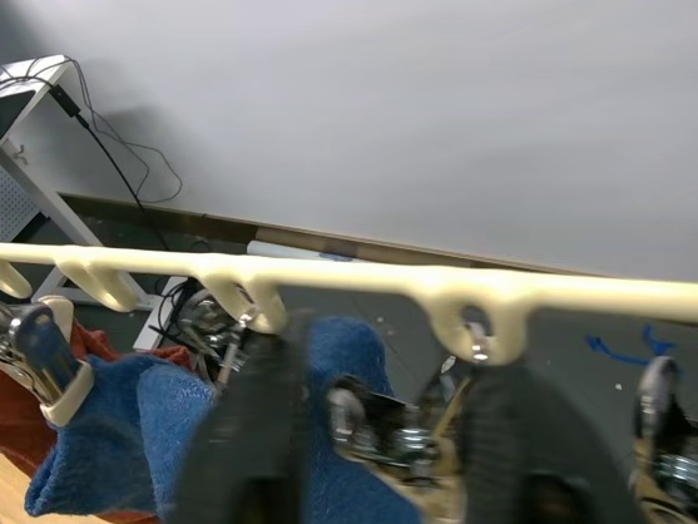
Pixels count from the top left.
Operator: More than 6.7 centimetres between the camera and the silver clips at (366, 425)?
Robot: Yep
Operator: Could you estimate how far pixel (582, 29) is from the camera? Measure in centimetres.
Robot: 69.2 centimetres
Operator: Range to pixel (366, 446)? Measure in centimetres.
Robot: 9.3 centimetres
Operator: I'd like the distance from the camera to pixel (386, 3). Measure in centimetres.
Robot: 75.1 centimetres
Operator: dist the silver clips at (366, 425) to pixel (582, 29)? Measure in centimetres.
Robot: 76.5 centimetres
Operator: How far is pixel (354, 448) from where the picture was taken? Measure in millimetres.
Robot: 94 millimetres
